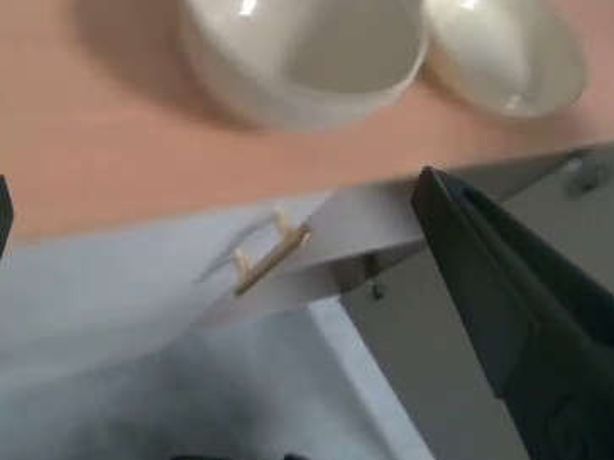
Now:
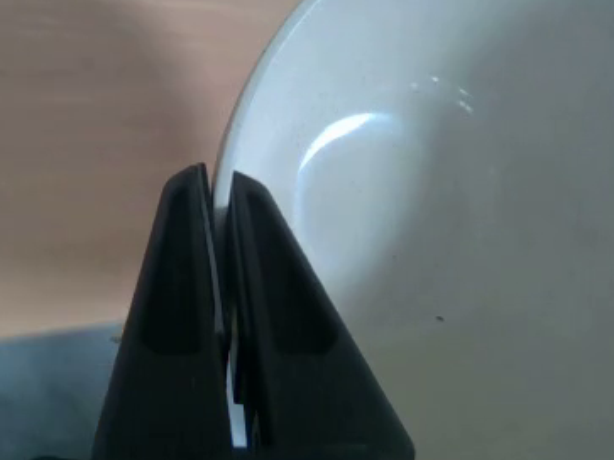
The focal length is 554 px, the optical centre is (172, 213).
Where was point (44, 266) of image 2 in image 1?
[215, 141]
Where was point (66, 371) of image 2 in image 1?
[186, 402]
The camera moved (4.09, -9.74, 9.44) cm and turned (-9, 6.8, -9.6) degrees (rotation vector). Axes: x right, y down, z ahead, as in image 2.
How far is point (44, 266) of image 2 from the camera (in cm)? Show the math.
Match in image 1: (215, 141)
Lens distortion: small
Corrected for the turn = (215, 141) rotated by (9, -6.8, 9.6) degrees = (169, 54)
Parallax in y = 54 − 266 = -212 px
Pixels from centre = 54 − 213 = -159 px
Depth = (focal length × move down − pixels from centre × move ahead) ÷ parallax = (554 × (-9.74) − (-159) × 9.44) ÷ (-212) = (-5395.96 − (-1500.96)) ÷ (-212) = -3895 ÷ (-212) = 18.4 cm
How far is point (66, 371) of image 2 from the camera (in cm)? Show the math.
Match in image 1: (186, 402)
Lens distortion: small
Corrected for the turn = (186, 402) rotated by (9, -6.8, 9.6) degrees = (97, 305)
Parallax in y = 305 − 371 = -66 px
Pixels from centre = 305 − 213 = 92 px
Depth = (focal length × move down − pixels from centre × move ahead) ÷ parallax = (554 × (-9.74) − 92 × 9.44) ÷ (-66) = (-5395.96 − 868.48) ÷ (-66) = -6264.44 ÷ (-66) = 94.9 cm
